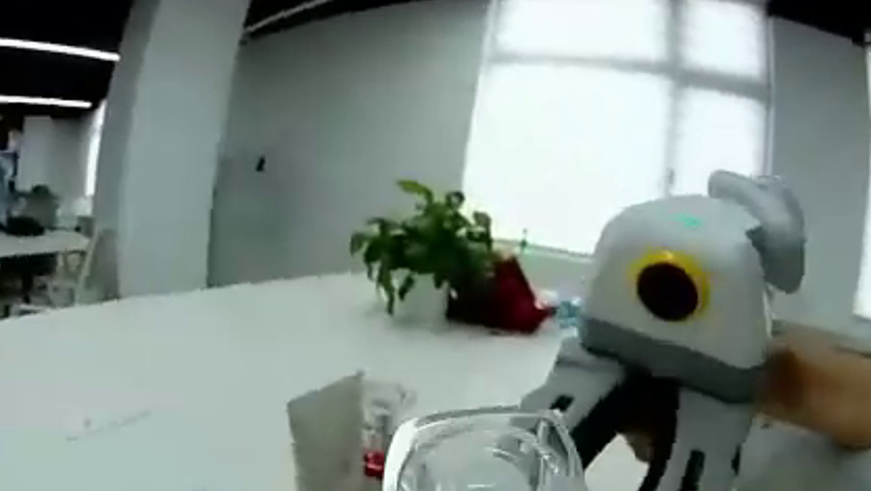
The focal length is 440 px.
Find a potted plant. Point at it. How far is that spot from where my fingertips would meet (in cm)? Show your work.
Where the fingertips would meet: at (485, 479), depth: about 12.4 cm
Potted plant: at (431, 255), depth: about 101.8 cm
Ahead = object depth - fingertip depth = 101.8 - 12.4 = 89.4 cm
Right of the fingertips: about -14.2 cm
Down from the fingertips: about -17.4 cm
Distance = sqrt(ahead^2 + right^2 + down^2) = sqrt(89.4^2 + (-14.2)^2 + (-17.4)^2) = 92.2 cm
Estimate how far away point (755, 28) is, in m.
1.940
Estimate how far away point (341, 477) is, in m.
0.212
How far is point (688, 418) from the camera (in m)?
0.151
